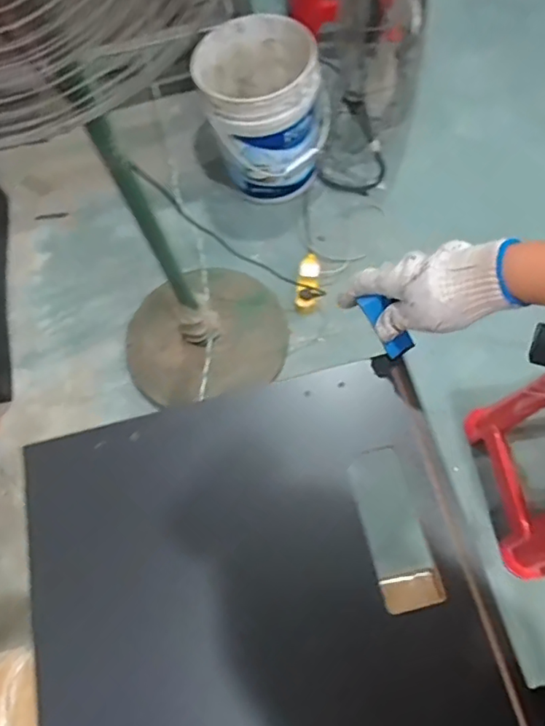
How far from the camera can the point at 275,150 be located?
1.473 m

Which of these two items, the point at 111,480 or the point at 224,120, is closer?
the point at 111,480

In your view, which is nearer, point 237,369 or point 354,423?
point 354,423

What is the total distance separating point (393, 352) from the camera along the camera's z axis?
498 mm

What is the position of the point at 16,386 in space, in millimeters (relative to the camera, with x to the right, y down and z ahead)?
(-698, 65, 1502)

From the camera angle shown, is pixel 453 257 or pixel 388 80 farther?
pixel 388 80

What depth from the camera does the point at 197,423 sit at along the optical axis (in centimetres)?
51.0

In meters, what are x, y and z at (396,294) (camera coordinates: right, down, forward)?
(0.102, -0.056, 0.450)

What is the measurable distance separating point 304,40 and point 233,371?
86.1cm

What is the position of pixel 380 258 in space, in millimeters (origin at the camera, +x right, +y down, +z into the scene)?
(317, -306, 1607)

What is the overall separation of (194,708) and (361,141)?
1624 mm

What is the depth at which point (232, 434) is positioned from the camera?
1.680 ft

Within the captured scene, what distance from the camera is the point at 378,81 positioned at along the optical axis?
153.4cm

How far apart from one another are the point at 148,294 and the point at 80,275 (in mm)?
303

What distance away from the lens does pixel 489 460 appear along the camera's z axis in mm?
1228

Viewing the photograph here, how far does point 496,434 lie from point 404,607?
84.4 cm

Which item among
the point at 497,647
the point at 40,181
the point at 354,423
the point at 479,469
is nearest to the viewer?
the point at 497,647

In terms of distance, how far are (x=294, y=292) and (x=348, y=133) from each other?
61.1cm

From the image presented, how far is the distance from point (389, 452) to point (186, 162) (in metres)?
1.555

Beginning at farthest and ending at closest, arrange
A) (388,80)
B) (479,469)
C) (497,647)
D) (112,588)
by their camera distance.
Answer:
(388,80) > (479,469) > (112,588) > (497,647)

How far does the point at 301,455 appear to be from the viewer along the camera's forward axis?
50.2 centimetres

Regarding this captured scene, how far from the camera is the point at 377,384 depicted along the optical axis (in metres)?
0.497

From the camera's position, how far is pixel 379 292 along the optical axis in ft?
1.522
